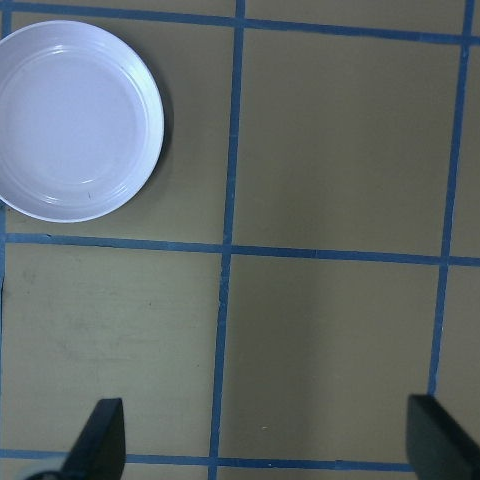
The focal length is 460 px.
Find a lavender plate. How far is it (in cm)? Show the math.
Location: (63, 120)
Edge pixels: (63, 20), (63, 222)
Span in the image = 222 - 20 = 202 px
Physical span ≈ 20.0 cm
Distance from the camera = focal length * physical span / span in the image = 460 * 20.0 / 202 = 45.5 cm
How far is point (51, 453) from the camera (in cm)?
50.9
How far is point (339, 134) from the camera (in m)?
0.50
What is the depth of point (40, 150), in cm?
48.2
